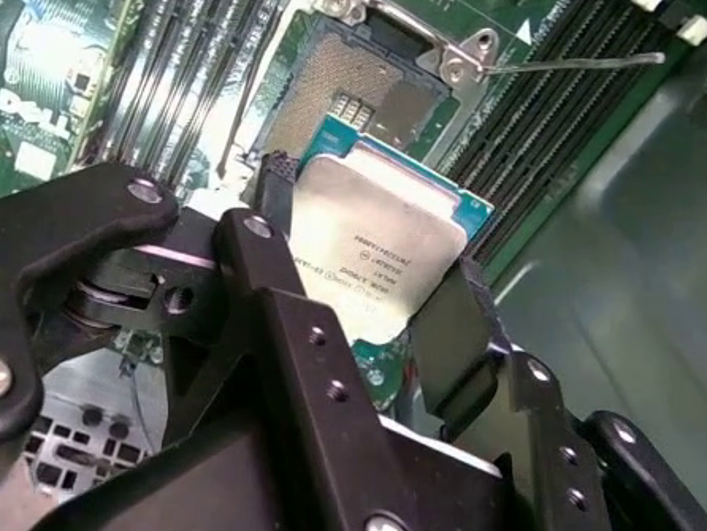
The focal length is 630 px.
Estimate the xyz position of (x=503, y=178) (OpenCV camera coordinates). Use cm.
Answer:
(5.6, -3.3, 24.3)

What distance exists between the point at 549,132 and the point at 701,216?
2.30 inches

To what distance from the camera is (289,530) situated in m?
0.067

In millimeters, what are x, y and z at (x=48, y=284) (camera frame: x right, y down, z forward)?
(-42, 3, 83)

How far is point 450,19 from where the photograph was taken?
0.212 metres

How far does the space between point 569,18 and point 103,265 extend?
175mm

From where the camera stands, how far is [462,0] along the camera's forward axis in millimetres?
209

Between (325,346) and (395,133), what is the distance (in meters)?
0.153

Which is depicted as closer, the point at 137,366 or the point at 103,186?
the point at 103,186

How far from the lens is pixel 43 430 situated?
0.979 ft

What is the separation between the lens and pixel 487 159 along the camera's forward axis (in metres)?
0.238

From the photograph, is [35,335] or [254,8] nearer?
[35,335]

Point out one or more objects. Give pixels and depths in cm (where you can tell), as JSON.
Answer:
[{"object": "cpu", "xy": [385, 251], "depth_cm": 14.9}, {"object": "thin locking lever", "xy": [580, 62]}]

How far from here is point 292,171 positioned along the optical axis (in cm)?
14.6

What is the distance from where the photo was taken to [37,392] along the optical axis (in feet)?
0.207

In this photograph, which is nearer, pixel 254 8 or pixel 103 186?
pixel 103 186

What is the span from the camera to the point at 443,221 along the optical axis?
0.483 feet
